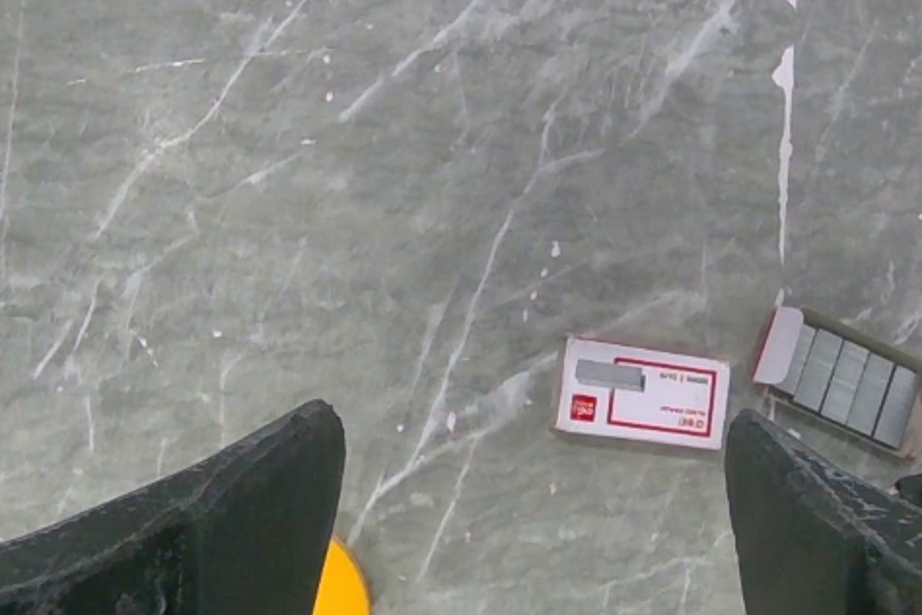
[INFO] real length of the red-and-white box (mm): 69
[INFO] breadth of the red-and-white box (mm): 35
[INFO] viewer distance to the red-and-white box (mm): 336
